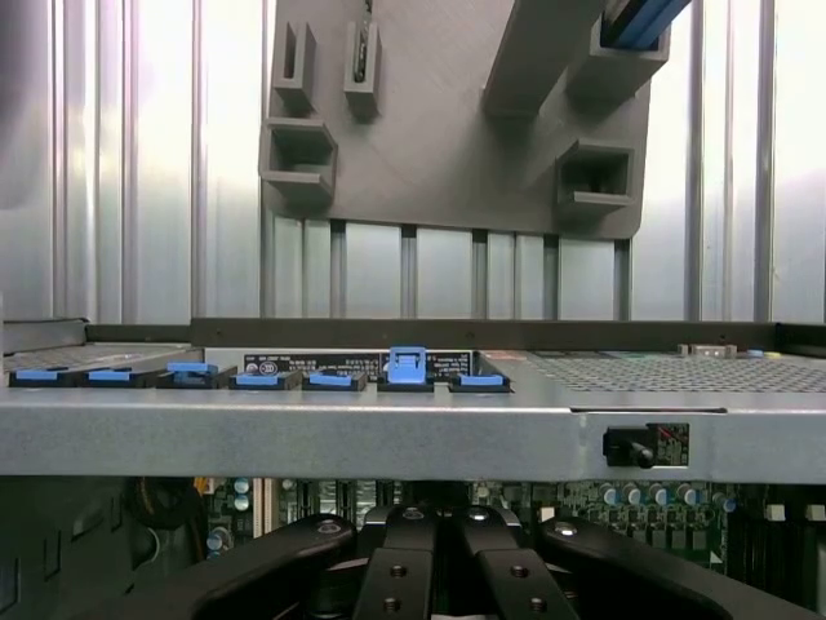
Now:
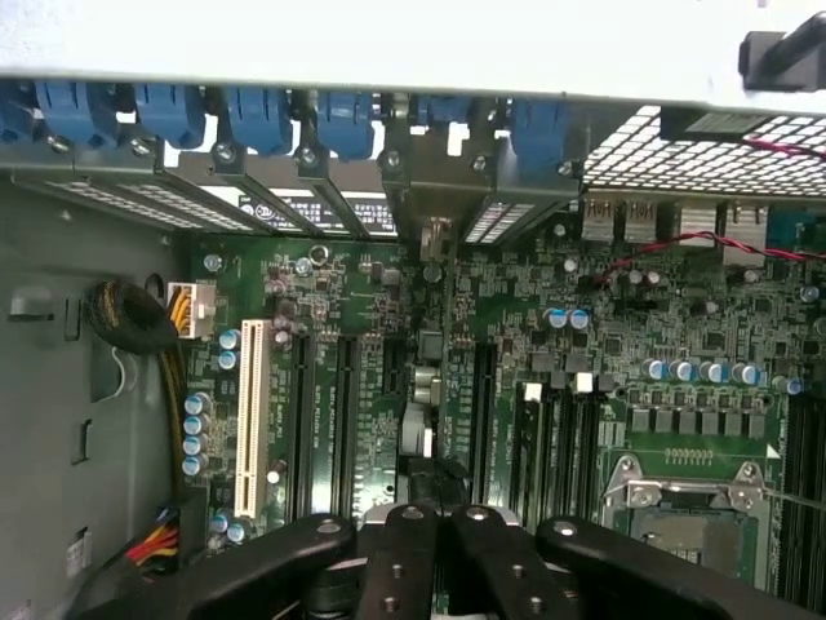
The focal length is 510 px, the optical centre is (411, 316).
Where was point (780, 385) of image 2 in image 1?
[719, 501]
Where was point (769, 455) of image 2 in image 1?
[713, 560]
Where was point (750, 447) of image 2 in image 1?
[695, 555]
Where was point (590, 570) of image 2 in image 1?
on the gripper
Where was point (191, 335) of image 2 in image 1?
[211, 490]
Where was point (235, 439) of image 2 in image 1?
hidden
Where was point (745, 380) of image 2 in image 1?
[687, 502]
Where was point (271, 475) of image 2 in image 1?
hidden
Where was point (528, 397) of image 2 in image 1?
hidden
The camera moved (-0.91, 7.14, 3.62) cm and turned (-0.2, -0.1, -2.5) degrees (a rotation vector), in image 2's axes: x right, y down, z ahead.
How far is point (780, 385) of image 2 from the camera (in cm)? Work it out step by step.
In image 1: (719, 501)
Lens distortion: small
With the camera's turn undone = (719, 501) rotated by (0.2, 0.1, 2.5) degrees = (711, 512)
Parallax in y = 512 - 385 = 127 px
Pixels from centre = 512 - 316 = 196 px
Depth = (focal length * move down - pixels from centre * move ahead) / parallax = (510 * 7.14 - 196 * 3.62) / 127 = (3641.4 - 709.52) / 127 = 2931.88 / 127 = 23.1 cm
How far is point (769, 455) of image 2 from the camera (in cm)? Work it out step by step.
In image 1: (713, 560)
Lens distortion: small
With the camera's turn undone = (713, 560) rotated by (0.2, 0.1, 2.5) degrees = (703, 571)
Parallax in y = 571 - 455 = 116 px
Pixels from centre = 571 - 316 = 255 px
Depth = (focal length * move down - pixels from centre * move ahead) / parallax = (510 * 7.14 - 255 * 3.62) / 116 = (3641.4 - 923.1) / 116 = 2718.3 / 116 = 23.4 cm
